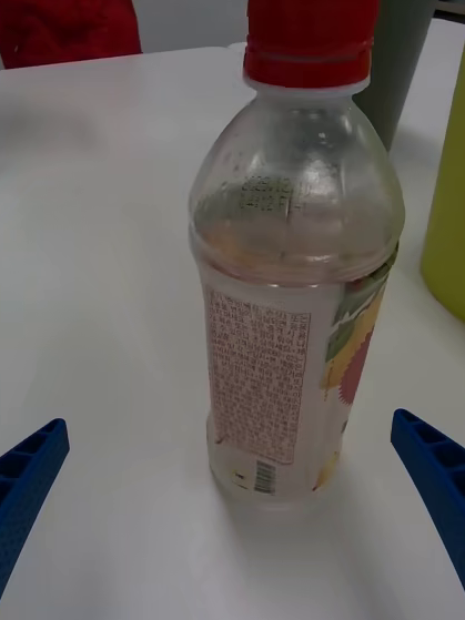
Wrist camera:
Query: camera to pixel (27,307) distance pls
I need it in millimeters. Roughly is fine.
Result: 311
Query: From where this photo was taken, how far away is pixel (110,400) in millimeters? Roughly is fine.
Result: 253
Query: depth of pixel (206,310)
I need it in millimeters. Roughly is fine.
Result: 150
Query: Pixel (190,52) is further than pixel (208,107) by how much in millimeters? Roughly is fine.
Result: 277
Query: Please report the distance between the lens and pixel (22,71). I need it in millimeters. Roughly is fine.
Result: 816
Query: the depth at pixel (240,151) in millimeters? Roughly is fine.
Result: 117
